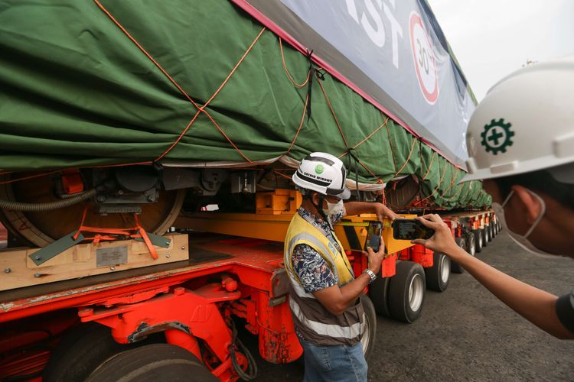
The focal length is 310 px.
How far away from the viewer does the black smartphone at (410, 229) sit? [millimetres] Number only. 963
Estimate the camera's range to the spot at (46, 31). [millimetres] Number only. 636
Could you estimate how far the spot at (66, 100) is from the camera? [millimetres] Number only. 688
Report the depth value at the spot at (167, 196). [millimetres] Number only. 1359
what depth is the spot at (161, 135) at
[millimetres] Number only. 825
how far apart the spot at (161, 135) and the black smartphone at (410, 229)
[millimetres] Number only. 790
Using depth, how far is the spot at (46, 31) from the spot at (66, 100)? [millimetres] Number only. 138
